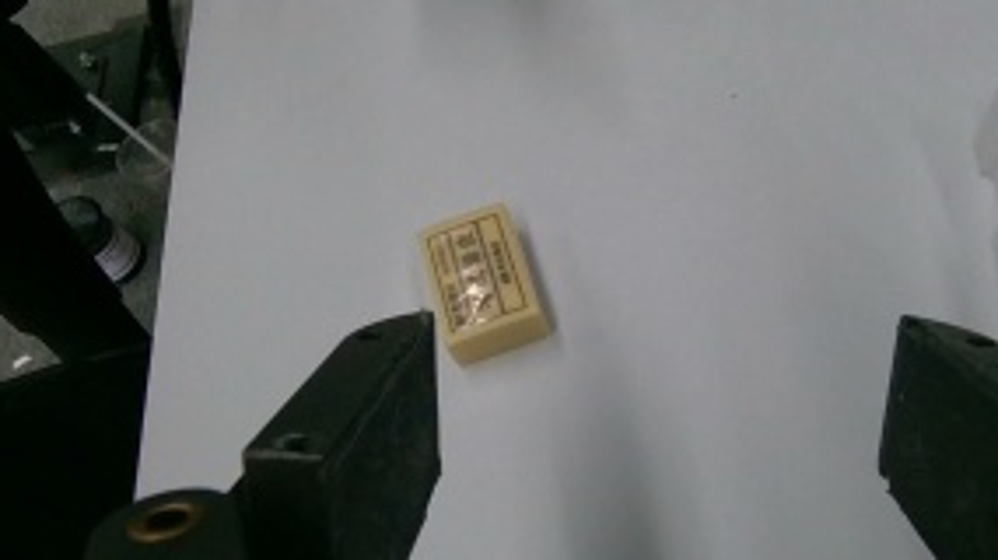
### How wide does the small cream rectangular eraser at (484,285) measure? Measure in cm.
2.3 cm.

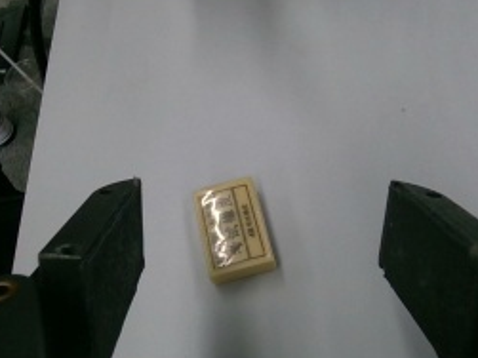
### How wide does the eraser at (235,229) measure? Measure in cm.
2.3 cm.

